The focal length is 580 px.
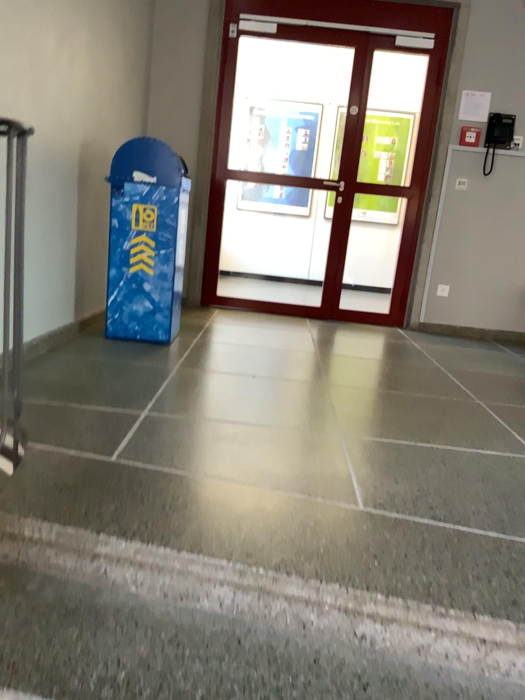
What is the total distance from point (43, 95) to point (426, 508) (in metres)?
2.29

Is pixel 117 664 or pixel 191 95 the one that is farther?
pixel 191 95

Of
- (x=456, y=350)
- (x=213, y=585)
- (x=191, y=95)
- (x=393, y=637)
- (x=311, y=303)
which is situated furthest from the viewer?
(x=311, y=303)

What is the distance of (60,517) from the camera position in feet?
4.65

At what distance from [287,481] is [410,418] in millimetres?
888

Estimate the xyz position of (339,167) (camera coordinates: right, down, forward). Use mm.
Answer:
(601, -1360, 4531)

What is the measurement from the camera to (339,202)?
4.52 meters

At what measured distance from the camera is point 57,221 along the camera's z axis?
2.88m

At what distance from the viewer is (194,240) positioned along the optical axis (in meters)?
4.66

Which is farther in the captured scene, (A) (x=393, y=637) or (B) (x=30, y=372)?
(B) (x=30, y=372)

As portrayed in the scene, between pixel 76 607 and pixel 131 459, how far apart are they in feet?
1.64

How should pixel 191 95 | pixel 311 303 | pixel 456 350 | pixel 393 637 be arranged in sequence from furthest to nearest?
pixel 311 303 → pixel 191 95 → pixel 456 350 → pixel 393 637

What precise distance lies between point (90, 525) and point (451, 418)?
5.31 ft

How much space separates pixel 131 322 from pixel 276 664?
224 centimetres

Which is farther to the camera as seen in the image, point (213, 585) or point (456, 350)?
point (456, 350)

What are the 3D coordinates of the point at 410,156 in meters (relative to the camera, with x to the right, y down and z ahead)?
(1.16, -1.46, 4.57)

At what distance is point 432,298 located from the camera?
4.68 meters

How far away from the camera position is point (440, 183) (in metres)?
4.49

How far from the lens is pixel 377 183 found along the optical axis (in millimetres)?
4723

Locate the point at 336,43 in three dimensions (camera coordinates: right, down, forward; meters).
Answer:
(0.56, -2.23, 4.37)

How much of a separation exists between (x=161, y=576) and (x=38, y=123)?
204 cm

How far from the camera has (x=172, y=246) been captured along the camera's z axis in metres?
3.25

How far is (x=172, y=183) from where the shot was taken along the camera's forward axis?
3154 mm
